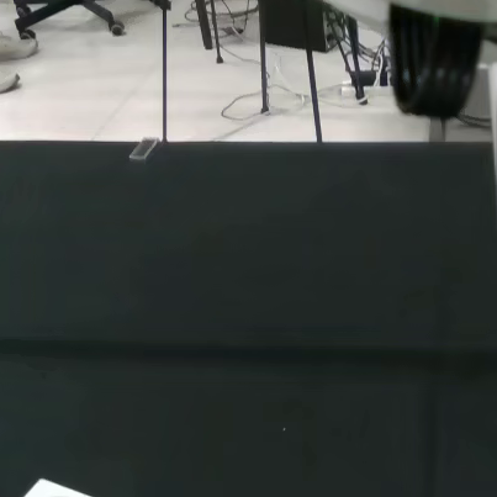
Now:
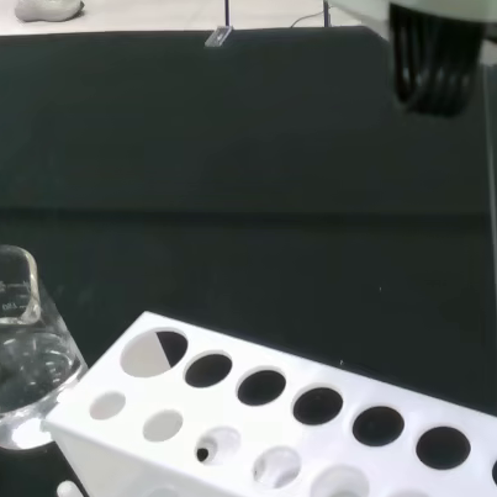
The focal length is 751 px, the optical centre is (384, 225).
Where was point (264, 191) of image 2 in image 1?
[178, 320]
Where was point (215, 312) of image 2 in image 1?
[119, 455]
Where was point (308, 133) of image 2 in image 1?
[226, 257]
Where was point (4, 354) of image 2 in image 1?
out of view
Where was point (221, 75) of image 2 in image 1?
[144, 192]
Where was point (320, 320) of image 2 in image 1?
[223, 463]
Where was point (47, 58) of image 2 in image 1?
out of view
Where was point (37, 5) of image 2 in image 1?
out of view
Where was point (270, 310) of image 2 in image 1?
[175, 452]
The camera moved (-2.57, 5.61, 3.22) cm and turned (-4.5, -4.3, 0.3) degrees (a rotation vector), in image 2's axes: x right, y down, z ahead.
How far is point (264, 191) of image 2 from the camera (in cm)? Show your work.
Same point in image 1: (178, 320)
Lens distortion: small
With the camera's turn undone = (178, 320) rotated by (4.5, 4.3, -0.3) degrees = (239, 260)
Shift in y = 260 - 191 = 69 px
Pixels from centre = 260 - 225 = 35 px
Depth = (focal length * move down - pixels from centre * move ahead) / shift = (751 * 5.61 - 35 * 3.22) / 69 = (4213.11 - 112.7) / 69 = 4100.41 / 69 = 59.4 cm
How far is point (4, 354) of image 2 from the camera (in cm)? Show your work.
Same point in image 1: out of view, so can't triangulate
Estimated depth: about 40.3 cm
